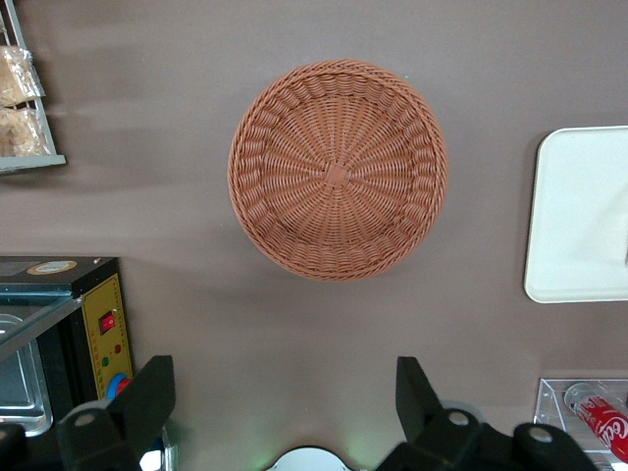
The tray at <579, 226> — depth? (Unit: inches) Answer in JSON.
Answer: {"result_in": 22.5}
So how far is the point at <94, 194> from the point at <555, 169>? (Unit: inches) Answer in JSON.
Answer: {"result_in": 27.2}
Can the camera see the basket right now? Answer in JSON.
Answer: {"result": true}
Let me know the depth of the point at <116, 201>. (Unit: inches) Answer in JSON.
Answer: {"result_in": 22.9}
